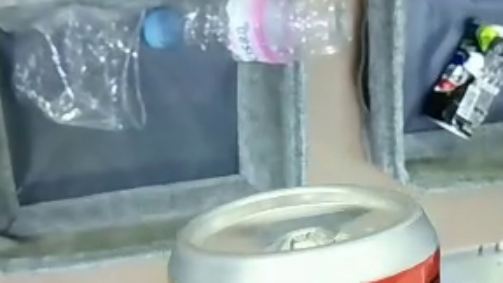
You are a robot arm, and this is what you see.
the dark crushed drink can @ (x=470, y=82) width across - 2.2 inches
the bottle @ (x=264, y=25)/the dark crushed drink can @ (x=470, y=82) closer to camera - The bottle
